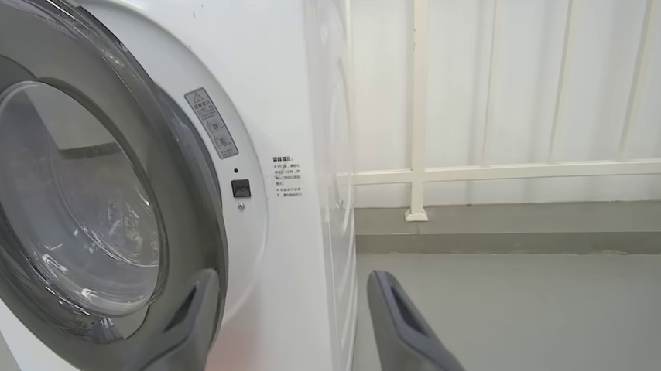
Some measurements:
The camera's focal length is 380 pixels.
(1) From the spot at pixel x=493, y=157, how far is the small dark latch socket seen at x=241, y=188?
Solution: 1036 millimeters.
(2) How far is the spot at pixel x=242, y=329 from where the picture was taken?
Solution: 492 millimeters.
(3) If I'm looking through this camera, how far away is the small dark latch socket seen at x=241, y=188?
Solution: 449 millimeters.
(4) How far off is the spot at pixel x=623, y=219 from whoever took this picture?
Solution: 1200 millimeters.
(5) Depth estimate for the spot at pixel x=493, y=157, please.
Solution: 1276 millimeters.
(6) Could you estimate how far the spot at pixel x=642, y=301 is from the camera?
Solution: 930 millimeters.
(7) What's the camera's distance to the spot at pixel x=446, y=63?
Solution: 1203 millimeters.
